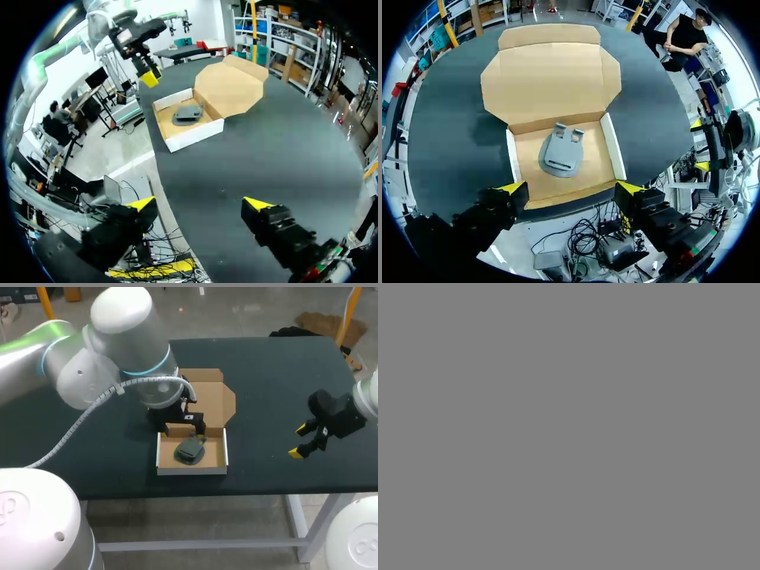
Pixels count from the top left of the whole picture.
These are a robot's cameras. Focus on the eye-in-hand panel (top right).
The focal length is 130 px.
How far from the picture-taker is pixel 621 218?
33.58 inches

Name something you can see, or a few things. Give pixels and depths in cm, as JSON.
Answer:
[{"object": "cardboard lid", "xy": [550, 76], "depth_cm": 19.3}, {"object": "box", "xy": [613, 155], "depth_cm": 24.2}, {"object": "metal phone stand", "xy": [561, 155], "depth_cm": 22.2}]

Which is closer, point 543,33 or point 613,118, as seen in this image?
point 543,33

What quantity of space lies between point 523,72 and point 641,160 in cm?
32.1

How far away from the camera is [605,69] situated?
208 millimetres

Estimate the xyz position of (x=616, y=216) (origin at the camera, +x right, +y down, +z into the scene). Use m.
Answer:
(0.371, 0.654, 0.856)

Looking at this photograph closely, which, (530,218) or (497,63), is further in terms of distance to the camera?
(530,218)

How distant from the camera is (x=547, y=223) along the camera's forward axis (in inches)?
29.98

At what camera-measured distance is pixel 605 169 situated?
250mm

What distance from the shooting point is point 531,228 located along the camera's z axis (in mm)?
728

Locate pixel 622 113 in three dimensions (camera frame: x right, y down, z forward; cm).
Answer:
(12.5, -6.1, 29.1)

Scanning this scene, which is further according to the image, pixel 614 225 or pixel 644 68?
pixel 614 225

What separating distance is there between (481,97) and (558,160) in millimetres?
245

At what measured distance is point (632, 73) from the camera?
34.1cm

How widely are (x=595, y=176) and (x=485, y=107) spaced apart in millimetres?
246

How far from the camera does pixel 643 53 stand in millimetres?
407

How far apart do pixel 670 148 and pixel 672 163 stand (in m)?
0.050

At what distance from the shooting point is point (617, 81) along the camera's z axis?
8.53 inches
